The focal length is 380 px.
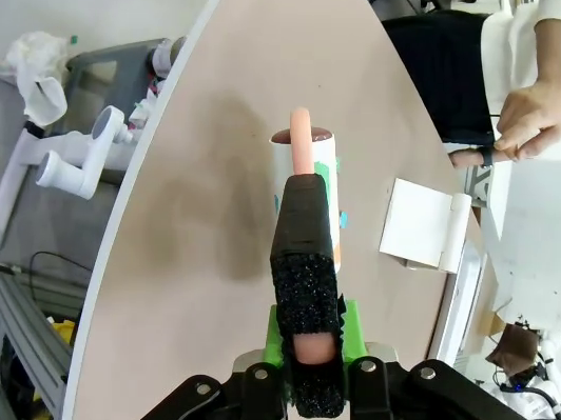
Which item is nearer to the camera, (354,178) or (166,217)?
(166,217)

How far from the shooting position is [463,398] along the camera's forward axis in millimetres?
84

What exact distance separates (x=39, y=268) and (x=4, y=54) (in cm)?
53.6

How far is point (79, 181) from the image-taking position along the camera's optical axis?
315 millimetres

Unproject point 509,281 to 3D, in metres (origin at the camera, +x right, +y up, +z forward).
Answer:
(2.611, -0.796, 3.744)

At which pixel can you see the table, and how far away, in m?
[224, 191], 0.265 m

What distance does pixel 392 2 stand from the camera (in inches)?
90.90

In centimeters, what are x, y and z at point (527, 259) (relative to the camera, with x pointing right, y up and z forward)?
(284.1, -54.2, 371.8)

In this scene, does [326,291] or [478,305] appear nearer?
[326,291]

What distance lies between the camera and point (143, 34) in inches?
38.05

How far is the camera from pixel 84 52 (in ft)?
2.74

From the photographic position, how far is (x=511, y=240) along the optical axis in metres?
3.93

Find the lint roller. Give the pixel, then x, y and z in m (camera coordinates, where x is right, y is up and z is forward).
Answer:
(309, 184), at (0.012, 0.011, 0.158)

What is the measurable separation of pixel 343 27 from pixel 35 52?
0.68 metres

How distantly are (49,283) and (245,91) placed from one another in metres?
0.81

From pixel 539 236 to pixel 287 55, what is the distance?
459.8 cm

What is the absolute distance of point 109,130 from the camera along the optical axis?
0.33 meters

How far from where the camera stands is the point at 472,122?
72.1 cm

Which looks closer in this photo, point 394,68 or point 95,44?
point 394,68
